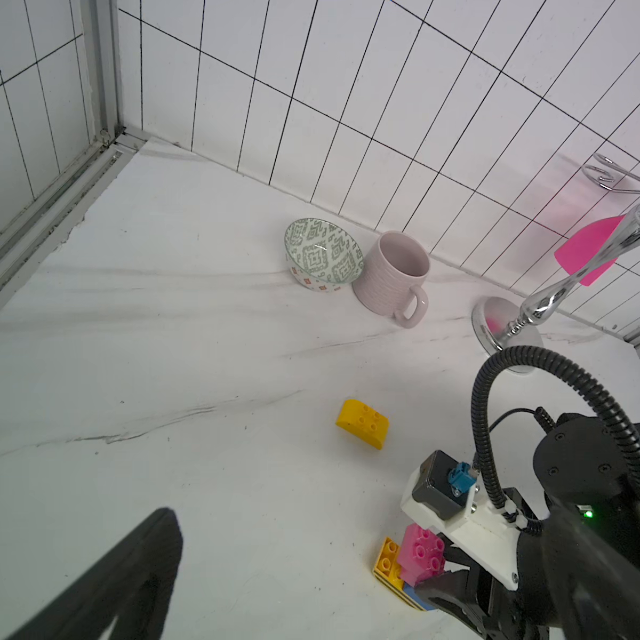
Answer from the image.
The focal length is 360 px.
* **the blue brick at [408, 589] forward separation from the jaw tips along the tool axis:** 5.2 in
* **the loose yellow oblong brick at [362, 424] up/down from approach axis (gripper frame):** 8.0 in down
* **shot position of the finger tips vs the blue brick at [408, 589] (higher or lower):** higher
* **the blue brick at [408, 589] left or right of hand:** right
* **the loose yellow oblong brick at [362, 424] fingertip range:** 13.1 in
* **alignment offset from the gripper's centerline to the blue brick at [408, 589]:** 2.0 in right, 10.7 in down
